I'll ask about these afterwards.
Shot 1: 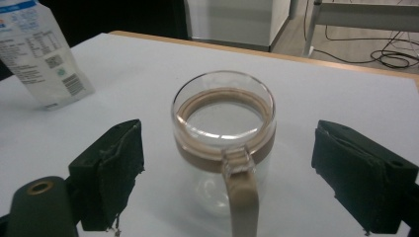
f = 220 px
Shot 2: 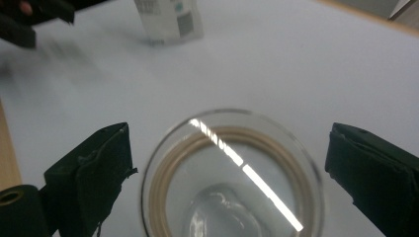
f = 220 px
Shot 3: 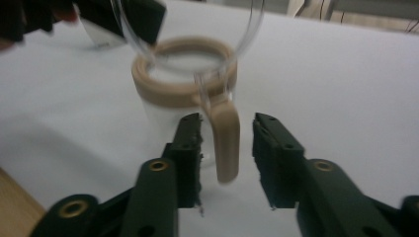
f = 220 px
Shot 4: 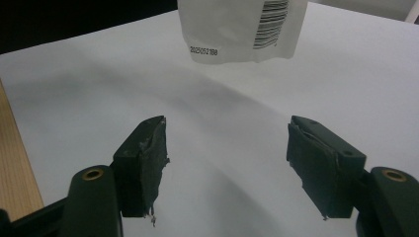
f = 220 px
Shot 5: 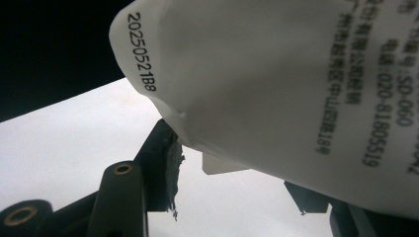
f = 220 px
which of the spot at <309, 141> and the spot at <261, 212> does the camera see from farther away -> spot at <261, 212>
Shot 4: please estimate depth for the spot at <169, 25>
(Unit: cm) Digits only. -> 34.0
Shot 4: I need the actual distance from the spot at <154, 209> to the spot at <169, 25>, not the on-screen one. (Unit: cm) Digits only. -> 29.4
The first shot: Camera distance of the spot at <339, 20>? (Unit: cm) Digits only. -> 140.5
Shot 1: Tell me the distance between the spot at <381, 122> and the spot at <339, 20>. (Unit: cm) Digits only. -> 145.2
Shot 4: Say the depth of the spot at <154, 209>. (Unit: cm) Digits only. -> 13.0
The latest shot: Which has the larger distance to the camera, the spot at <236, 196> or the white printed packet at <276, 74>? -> spot at <236, 196>
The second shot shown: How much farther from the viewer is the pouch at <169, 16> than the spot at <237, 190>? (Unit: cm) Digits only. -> 10.1
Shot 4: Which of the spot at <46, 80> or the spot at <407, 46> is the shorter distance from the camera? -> spot at <46, 80>
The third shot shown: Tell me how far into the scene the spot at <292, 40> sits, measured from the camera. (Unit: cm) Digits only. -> 37.0
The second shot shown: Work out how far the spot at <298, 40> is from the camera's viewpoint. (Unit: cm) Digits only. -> 31.9
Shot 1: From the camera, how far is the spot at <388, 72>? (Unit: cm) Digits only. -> 37.2
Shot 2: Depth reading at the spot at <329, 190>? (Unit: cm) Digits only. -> 18.7
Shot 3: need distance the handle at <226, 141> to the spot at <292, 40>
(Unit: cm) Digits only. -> 32.5
